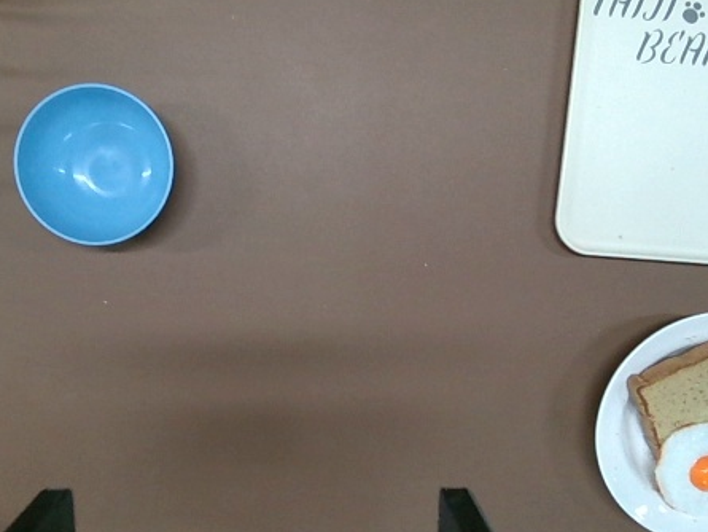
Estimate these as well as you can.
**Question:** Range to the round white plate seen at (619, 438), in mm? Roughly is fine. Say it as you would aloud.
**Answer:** Five hundred ninety-five millimetres

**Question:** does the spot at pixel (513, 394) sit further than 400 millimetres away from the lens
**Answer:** Yes

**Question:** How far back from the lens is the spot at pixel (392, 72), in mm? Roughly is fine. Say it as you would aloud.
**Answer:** Five hundred seventy millimetres

